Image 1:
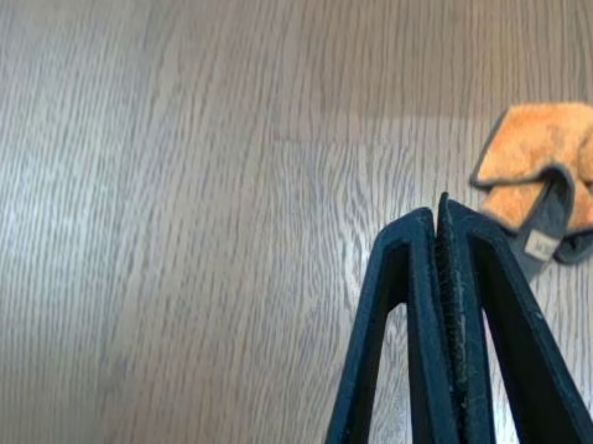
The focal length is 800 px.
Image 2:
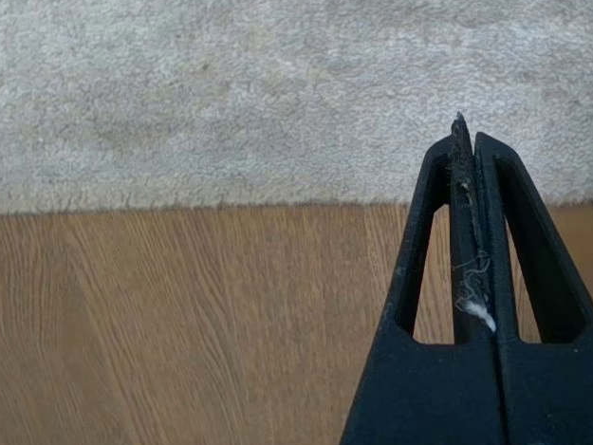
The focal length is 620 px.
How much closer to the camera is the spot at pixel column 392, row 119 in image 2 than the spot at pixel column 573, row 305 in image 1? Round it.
21 centimetres
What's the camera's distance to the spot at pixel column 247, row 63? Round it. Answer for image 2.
approx. 45 centimetres
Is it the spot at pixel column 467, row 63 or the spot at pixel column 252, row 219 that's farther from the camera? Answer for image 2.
the spot at pixel column 252, row 219
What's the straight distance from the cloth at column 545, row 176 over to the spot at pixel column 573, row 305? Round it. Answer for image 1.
approx. 11 centimetres
